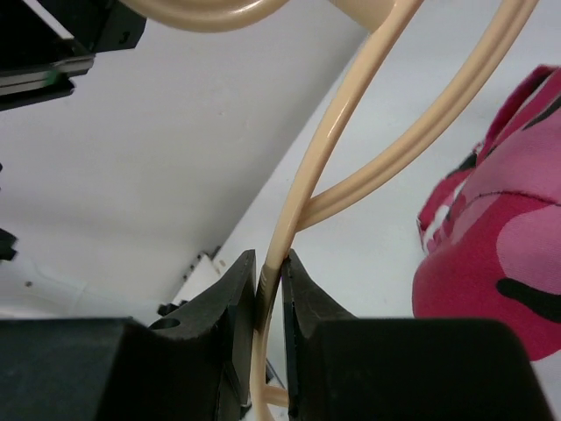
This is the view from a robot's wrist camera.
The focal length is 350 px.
1. How far away from the viewer does point x=443, y=373 sit? Measure in m.
0.031 metres
2. Determine the additional camera distance of point x=106, y=286 over point x=184, y=315. Measure in m.
0.689 metres
3. Could you estimate how far point x=404, y=290 is from the camera? Measure in m.
0.388 metres
4. What depth does the camera see point x=477, y=17 at? Measure in m.
0.534 metres
